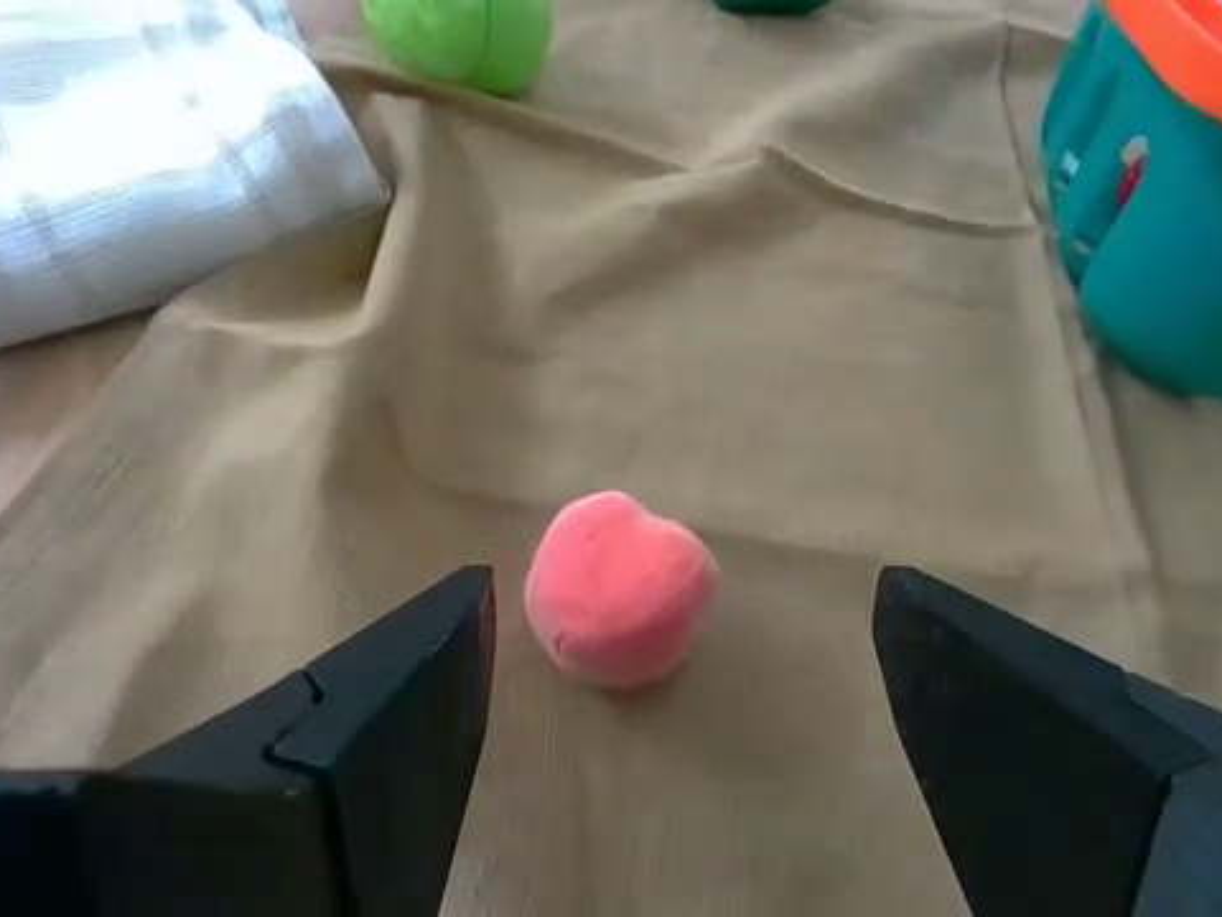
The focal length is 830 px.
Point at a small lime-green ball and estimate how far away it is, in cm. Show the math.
Position in the image: (472, 42)
Edges: (383, 47), (548, 47)
Span in the image = 548 − 383 = 165 px
Actual span ≈ 4.5 cm
Depth = focal length × actual span ÷ span in the image = 830 × 4.5 ÷ 165 = 22.6 cm
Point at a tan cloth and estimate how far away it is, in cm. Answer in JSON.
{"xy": [698, 296], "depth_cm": 20.6}
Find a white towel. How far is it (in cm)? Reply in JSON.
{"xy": [70, 149], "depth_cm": 17.3}
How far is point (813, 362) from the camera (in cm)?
19.9
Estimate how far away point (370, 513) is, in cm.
14.5
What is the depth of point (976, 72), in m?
0.287
